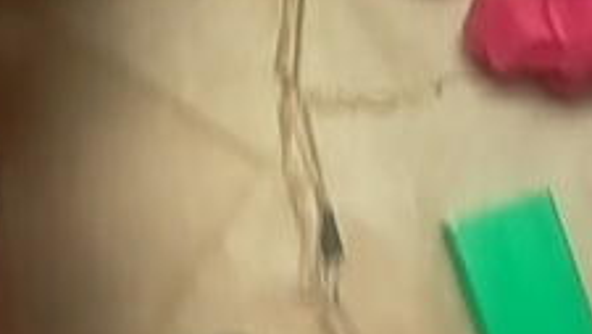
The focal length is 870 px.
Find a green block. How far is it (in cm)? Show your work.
Location: (514, 253)
Endpoints: (481, 332), (588, 296)
Apparent span = √((588 - 481)² + (332 - 296)²) = 113 px
True span ≈ 3.0 cm
Depth = focal length · true span / apparent span = 870 · 3.0 / 113 = 23.1 cm
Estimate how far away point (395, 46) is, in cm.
24.3
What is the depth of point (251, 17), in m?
0.242
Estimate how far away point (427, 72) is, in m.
0.243
